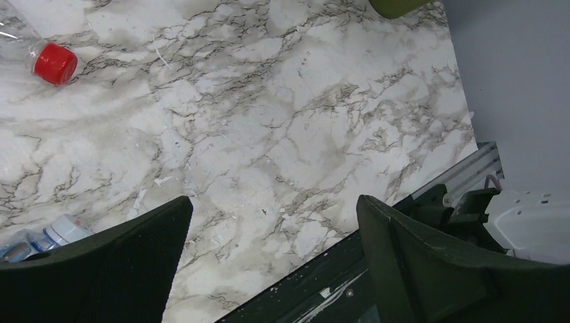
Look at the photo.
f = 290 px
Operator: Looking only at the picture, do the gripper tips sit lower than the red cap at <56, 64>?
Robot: Yep.
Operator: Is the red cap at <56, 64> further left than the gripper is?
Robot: yep
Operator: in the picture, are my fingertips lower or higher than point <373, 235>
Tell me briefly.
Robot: In the picture, the fingertips appear higher than point <373, 235>.
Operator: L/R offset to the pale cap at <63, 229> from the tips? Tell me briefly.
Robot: About 17.7 centimetres left.
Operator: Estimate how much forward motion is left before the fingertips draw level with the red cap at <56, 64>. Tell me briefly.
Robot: Roughly 13.6 centimetres.
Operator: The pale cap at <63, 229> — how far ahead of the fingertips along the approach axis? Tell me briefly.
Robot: Looks like 3.1 centimetres.
